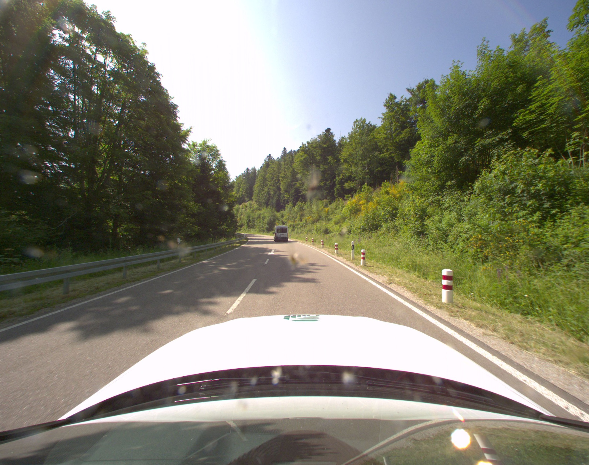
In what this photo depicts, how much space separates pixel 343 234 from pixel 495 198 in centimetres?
1669

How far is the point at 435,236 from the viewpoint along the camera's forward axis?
10011 millimetres

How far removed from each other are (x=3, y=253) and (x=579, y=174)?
21792 mm

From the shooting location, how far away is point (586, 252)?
4.85m

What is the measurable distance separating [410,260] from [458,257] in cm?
159

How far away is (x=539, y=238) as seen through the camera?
6213 millimetres

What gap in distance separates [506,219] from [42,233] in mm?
20273

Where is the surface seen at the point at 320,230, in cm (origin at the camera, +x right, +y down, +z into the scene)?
(375, -14, 3682)

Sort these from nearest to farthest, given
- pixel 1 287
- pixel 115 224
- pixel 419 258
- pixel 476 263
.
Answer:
pixel 1 287 → pixel 476 263 → pixel 419 258 → pixel 115 224

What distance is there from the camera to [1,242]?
7.98 m

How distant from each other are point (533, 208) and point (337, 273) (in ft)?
21.0

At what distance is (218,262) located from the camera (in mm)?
11994

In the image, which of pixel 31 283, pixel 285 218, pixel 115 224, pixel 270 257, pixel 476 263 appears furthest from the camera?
pixel 285 218

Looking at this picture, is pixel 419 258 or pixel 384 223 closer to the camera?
pixel 419 258

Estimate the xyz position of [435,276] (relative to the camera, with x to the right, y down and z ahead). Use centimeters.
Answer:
(458, 149, 739)

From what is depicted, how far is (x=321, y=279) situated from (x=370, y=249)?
341 inches

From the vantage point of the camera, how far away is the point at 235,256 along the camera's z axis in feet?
48.4

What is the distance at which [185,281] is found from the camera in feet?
23.6

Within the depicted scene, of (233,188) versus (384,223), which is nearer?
(384,223)

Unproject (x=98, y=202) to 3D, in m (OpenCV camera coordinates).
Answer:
(-17.88, -2.51, 19.69)

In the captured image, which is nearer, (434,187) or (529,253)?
(529,253)

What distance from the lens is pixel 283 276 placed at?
7.83 metres

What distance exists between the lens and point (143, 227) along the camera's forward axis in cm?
2385
